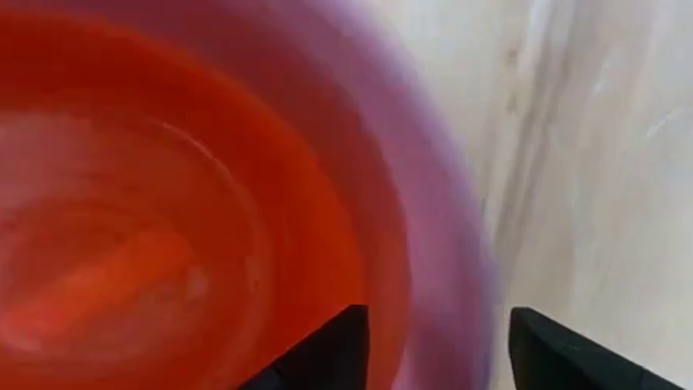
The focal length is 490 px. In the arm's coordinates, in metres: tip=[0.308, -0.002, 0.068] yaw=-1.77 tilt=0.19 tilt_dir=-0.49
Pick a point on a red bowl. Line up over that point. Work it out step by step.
Red bowl: pixel (124, 253)
Where the gripper would land: (404, 262)
Error right in the image: about -0.095 m
Error up in the image: about 0.007 m
Image right, in the arm's axes = (cos(yaw), sin(yaw)) = (cos(-1.77), sin(-1.77)) = (-0.198, -0.980)
Image up, in the arm's axes = (-sin(yaw), cos(yaw)) = (0.980, -0.198)
Move = error right * image right + error up * image up = -0.095 * (-0.198, -0.980) + 0.007 * (0.980, -0.198) = (0.026, 0.092) m
Goal = tip + move = (0.308, -0.002) + (0.026, 0.092) = (0.334, 0.090) m
Length of the move = sqrt(0.026^2 + 0.092^2) = 0.096 m
Lined up before moving (within 0.02 m)? 0.096 >= 0.02, so no
